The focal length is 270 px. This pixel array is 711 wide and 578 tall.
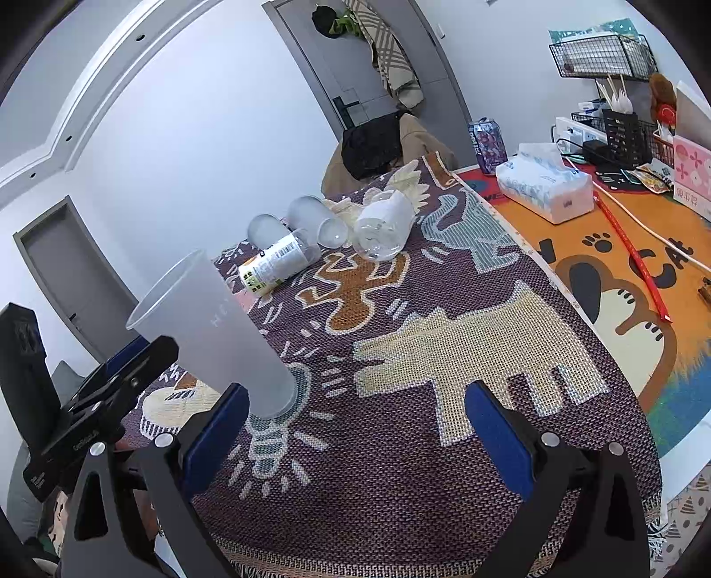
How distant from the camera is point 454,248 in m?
0.316

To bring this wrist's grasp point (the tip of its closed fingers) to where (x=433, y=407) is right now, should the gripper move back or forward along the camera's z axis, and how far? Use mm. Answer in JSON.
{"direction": "forward", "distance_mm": 48}

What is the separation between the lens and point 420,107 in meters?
1.386

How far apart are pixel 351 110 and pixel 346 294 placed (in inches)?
64.53

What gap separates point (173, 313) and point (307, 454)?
145 mm

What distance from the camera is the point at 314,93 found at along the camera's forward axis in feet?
4.408

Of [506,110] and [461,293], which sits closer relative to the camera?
[461,293]

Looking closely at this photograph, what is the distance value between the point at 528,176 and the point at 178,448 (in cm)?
42.4

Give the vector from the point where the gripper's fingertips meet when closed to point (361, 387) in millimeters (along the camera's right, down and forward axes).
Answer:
(4, 32, 92)

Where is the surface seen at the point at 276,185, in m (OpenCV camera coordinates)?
(-0.556, -0.838, 1.743)

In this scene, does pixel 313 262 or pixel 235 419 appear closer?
pixel 235 419

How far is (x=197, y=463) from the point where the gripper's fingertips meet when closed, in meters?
0.083

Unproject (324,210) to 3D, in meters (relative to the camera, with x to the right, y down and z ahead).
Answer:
(-0.056, -0.169, 0.469)

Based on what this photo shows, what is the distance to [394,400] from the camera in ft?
0.655

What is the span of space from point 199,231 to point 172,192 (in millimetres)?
425

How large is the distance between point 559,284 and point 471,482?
7.14 inches

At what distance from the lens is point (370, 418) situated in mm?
196

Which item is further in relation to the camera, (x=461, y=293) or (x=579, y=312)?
(x=461, y=293)

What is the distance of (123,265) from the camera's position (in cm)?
206.6

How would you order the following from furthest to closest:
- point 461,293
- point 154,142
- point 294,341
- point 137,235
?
1. point 137,235
2. point 154,142
3. point 294,341
4. point 461,293

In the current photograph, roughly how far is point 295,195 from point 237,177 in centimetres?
46.7

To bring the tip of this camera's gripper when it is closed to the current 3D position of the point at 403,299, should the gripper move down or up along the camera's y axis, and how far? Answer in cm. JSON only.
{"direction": "up", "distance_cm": 4.1}

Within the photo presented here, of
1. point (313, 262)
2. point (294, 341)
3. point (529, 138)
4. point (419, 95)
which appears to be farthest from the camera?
point (419, 95)

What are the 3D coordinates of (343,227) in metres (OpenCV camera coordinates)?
(-0.020, -0.130, 0.450)

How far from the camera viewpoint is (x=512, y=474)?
64 millimetres

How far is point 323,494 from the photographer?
15.8 centimetres

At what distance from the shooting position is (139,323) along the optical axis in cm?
13.4
